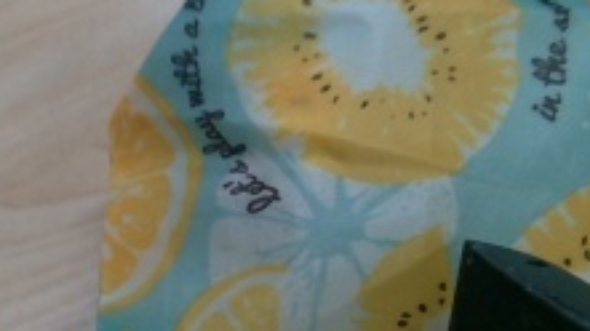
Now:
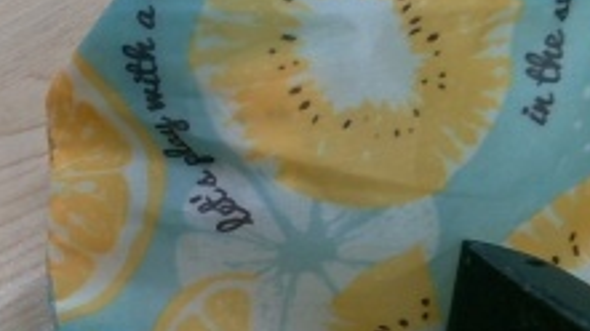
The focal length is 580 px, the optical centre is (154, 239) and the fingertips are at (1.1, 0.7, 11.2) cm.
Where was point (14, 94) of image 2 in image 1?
[82, 161]
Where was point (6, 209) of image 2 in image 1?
[73, 264]
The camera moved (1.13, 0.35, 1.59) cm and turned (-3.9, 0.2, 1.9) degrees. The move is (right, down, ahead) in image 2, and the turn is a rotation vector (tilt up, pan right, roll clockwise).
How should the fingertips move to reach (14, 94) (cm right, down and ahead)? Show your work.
Same point in image 1: (82, 161)
Lens distortion: small
With the camera's turn undone = (82, 161) rotated by (3.9, -0.2, -1.9) degrees = (76, 123)
Shift in x = 76 - 14 = 62 px
Pixels from centre = 76 - 154 = -78 px
Depth = (focal length × move right - pixels from centre × move ahead) / shift = (580 × 1.13 - (-78) × 1.59) / 62 = (655.4 - (-124.02)) / 62 = 779.42 / 62 = 12.6 cm
Right of the camera = (x - centre x) × depth / focal length = (14 - 154) × 12.6 / 580 = -3.0 cm
Down from the camera = (y - centre y) × depth / focal length = (94 - 239) × 12.6 / 580 = -3.1 cm
Offset = (right, down, depth) - fingertips = (-3.0, -3.1, 12.6) - (1.1, 0.7, 11.2) = (-4.1, -3.8, 1.4) cm
Would the fingertips close on that exact spot? no
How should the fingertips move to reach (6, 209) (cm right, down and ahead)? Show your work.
Same point in image 1: (73, 264)
Lens distortion: small
With the camera's turn undone = (73, 264) rotated by (3.9, -0.2, -1.9) degrees = (71, 227)
Shift in x = 71 - 6 = 65 px
Pixels from centre = 71 - 154 = -83 px
Depth = (focal length × move right - pixels from centre × move ahead) / shift = (580 × 1.13 - (-83) × 1.59) / 65 = (655.4 - (-131.97)) / 65 = 787.37 / 65 = 12.1 cm
Right of the camera = (x - centre x) × depth / focal length = (6 - 154) × 12.1 / 580 = -3.1 cm
Down from the camera = (y - centre y) × depth / focal length = (209 - 239) × 12.1 / 580 = -0.6 cm
Offset = (right, down, depth) - fingertips = (-3.1, -0.6, 12.1) - (1.1, 0.7, 11.2) = (-4.2, -1.3, 0.9) cm
Would the fingertips close on that exact spot? maybe
